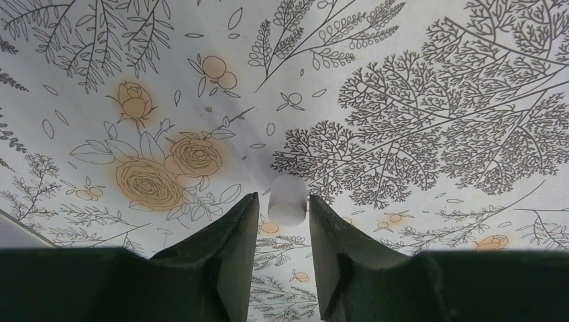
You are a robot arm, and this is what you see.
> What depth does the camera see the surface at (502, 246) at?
About 18.1 centimetres
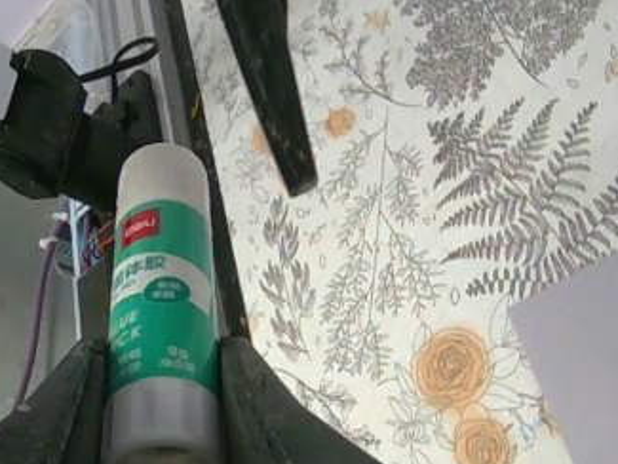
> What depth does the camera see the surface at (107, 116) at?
About 65.9 centimetres
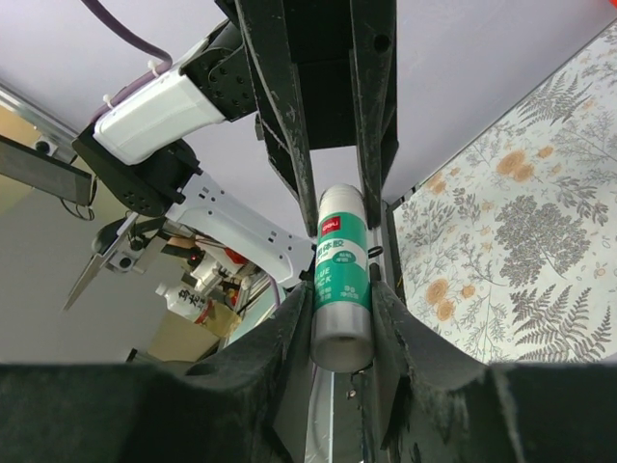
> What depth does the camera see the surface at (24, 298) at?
About 211.5 centimetres
